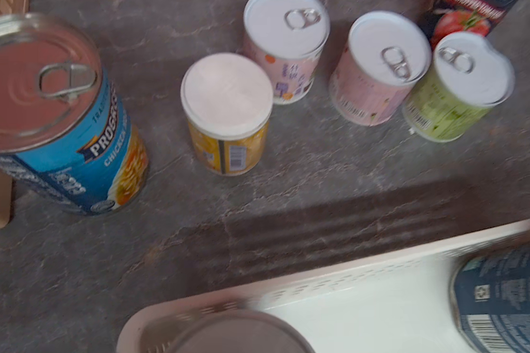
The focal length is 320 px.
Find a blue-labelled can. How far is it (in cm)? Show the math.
Position in the image: (27, 99)
Edge pixels: (6, 172), (93, 45)
Span in the image = √((93 − 6)² + (172 − 45)²) = 154 px
Actual span ≈ 8.3 cm
Distance = focal length × actual span ÷ span in the image = 320 × 8.3 ÷ 154 = 17.2 cm
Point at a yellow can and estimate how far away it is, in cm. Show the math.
Position in the image: (227, 90)
Edge pixels: (189, 124), (273, 102)
Span in the image = √((273 − 189)² + (124 − 102)²) = 87 px
Actual span ≈ 6.2 cm
Distance = focal length × actual span ÷ span in the image = 320 × 6.2 ÷ 87 = 22.8 cm
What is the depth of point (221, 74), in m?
0.235
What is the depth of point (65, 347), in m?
0.230
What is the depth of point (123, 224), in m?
0.264
